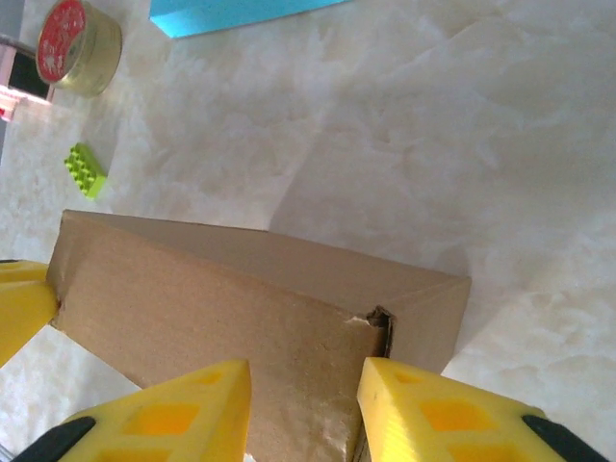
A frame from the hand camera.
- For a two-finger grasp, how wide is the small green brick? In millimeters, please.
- 34 mm or so.
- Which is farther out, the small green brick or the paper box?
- the small green brick
